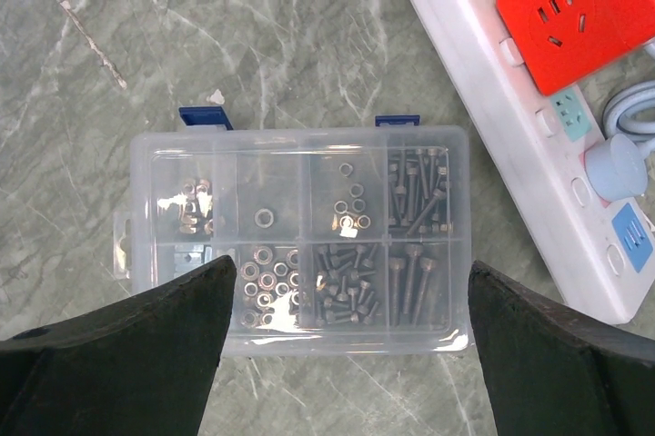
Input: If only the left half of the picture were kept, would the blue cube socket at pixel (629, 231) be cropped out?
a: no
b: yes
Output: b: yes
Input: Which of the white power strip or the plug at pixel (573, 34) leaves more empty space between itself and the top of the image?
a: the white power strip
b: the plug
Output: a: the white power strip
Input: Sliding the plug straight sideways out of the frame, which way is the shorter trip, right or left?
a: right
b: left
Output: a: right
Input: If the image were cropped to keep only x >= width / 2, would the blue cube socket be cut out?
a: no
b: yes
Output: a: no
